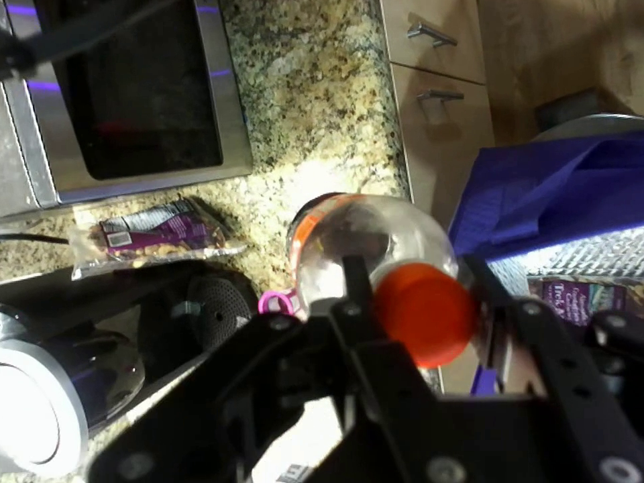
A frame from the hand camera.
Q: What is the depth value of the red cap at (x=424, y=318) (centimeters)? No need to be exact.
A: 15 centimetres
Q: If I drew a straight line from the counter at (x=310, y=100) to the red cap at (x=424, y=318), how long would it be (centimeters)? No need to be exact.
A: 49 centimetres
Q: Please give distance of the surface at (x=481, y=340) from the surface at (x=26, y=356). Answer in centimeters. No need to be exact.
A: 48 centimetres
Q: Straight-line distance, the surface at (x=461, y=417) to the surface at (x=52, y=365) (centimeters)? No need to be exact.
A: 50 centimetres
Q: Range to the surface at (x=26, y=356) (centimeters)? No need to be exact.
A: 48 centimetres
